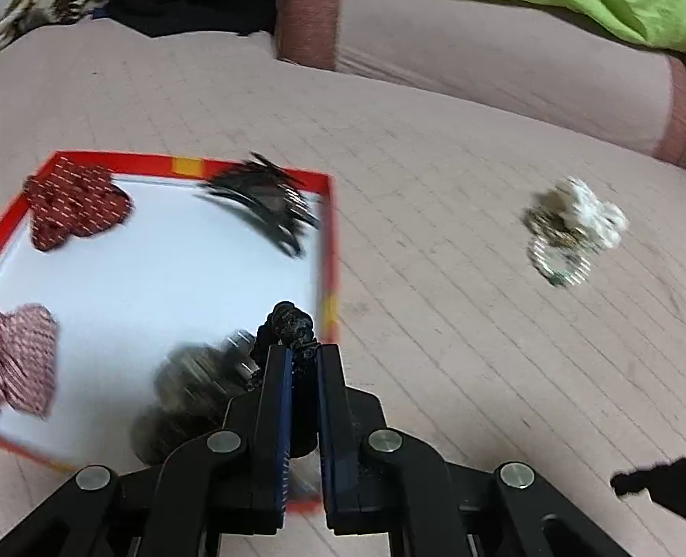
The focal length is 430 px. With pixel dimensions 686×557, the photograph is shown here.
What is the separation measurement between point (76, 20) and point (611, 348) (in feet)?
3.10

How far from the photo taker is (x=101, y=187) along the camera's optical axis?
292mm

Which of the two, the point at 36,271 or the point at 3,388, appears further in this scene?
the point at 36,271

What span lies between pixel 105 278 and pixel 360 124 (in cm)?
33.9

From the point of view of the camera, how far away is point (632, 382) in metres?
0.30

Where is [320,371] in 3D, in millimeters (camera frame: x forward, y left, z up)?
(110, 6, -24)

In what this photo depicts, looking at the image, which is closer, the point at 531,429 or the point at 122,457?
the point at 122,457

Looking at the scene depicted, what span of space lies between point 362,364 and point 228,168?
185mm

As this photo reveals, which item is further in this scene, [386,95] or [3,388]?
[386,95]

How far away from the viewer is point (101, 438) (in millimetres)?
201

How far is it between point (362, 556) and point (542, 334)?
0.730 feet

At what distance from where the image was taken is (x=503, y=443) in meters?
0.25

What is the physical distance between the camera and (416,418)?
25.7 centimetres

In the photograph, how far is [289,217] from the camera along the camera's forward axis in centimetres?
30.8

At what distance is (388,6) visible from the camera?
54.1 cm

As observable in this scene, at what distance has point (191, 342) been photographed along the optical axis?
10.01 inches

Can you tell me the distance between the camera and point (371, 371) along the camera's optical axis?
10.83 inches

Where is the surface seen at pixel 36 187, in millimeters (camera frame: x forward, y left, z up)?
(267, 242, 69)

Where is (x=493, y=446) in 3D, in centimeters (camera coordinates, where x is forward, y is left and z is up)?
(25.0, -9.9, -11.0)

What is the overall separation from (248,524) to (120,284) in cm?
24.8

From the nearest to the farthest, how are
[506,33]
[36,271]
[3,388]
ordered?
[3,388] < [36,271] < [506,33]

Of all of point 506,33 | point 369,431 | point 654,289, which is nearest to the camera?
point 369,431
